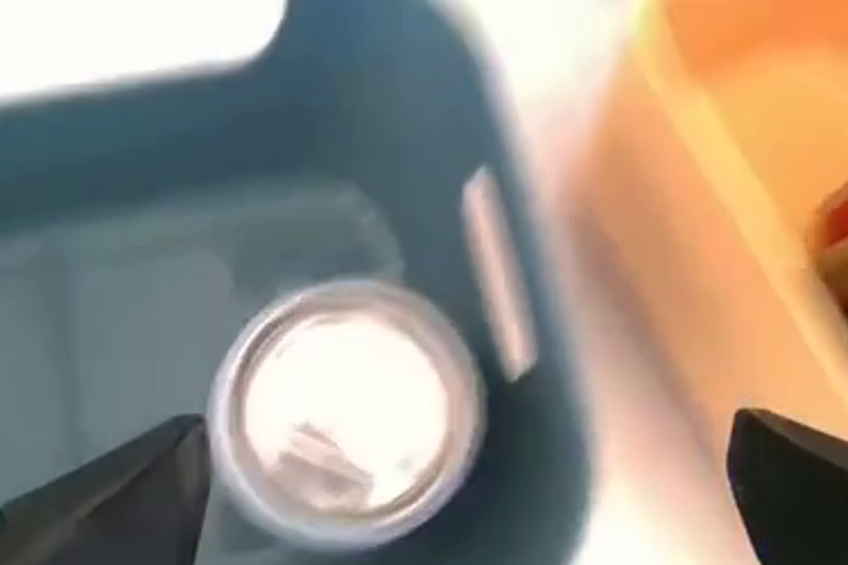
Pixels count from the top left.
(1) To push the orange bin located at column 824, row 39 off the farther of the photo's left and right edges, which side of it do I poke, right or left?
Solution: right
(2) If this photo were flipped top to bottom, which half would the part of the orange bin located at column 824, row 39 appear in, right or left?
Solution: right
